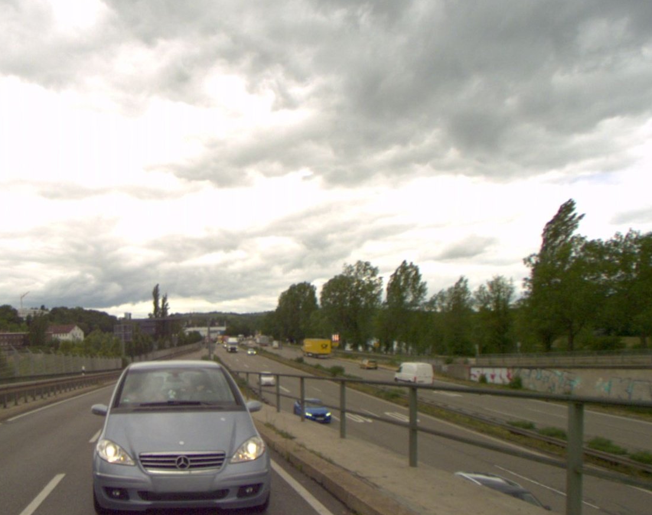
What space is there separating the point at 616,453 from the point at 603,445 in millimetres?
858

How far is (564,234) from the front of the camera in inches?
3218

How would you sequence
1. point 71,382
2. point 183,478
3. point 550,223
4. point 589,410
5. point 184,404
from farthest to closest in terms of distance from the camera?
point 550,223 > point 589,410 > point 71,382 > point 184,404 > point 183,478

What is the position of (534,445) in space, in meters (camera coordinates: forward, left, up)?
(31.40, -10.10, -9.98)

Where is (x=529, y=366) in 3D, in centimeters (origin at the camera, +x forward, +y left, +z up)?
(5886, -1789, -1093)

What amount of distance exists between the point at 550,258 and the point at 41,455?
3140 inches

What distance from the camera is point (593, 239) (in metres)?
70.5

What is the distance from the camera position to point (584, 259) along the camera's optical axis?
61.7 m

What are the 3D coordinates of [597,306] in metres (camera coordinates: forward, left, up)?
(58.45, -22.50, -5.16)

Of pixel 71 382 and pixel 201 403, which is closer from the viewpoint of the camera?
pixel 201 403

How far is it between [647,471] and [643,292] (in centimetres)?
3310

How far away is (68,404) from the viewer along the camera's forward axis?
63.4ft

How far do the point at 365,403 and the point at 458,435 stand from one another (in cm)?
1318

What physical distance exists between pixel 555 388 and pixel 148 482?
5604 cm

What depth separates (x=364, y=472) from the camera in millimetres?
7035

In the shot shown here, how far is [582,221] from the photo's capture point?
81410mm

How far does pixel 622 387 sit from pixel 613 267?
12.8 meters

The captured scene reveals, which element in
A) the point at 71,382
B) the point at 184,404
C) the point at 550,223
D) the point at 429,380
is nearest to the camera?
the point at 184,404

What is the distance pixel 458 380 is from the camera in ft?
222

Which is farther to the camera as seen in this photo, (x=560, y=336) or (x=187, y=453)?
(x=560, y=336)

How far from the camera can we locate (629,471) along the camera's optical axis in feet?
88.0

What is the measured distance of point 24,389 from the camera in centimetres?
1705

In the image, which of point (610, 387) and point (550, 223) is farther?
point (550, 223)
